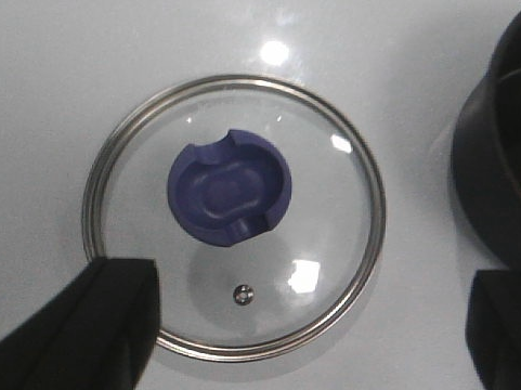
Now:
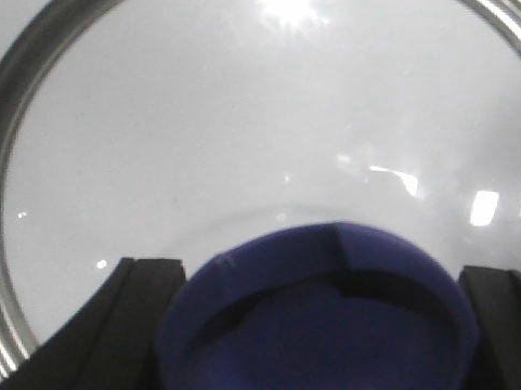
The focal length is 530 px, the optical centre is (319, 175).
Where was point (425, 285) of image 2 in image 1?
on the gripper
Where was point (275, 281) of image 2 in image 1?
moved
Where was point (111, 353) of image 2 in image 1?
on the gripper
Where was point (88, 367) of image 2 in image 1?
on the gripper
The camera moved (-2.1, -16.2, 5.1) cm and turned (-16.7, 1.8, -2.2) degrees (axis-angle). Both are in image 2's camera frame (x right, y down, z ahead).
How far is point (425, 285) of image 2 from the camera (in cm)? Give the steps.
Same point in image 1: it moves with the camera, so can't triangulate
Depth ≈ 8.7 cm
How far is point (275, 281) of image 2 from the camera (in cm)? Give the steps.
Same point in image 1: it moved, so can't triangulate
Depth ≈ 8.5 cm
